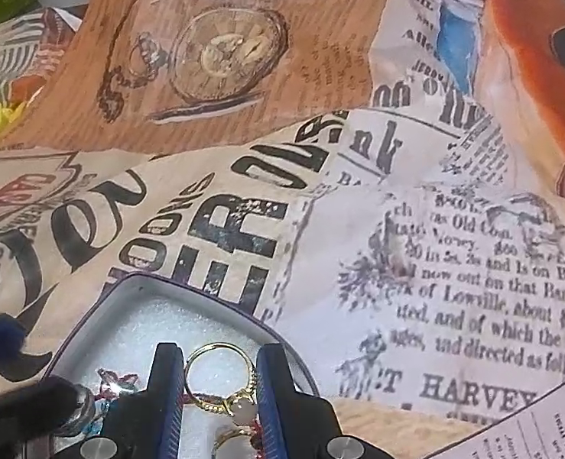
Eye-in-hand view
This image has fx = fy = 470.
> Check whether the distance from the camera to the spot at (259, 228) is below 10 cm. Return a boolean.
false
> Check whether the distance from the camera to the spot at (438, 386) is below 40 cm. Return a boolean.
true
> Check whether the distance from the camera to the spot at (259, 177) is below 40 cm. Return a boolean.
true
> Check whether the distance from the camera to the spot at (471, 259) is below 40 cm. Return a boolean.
true
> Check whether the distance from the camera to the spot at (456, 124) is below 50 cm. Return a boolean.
true
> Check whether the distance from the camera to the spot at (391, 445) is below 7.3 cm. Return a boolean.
false
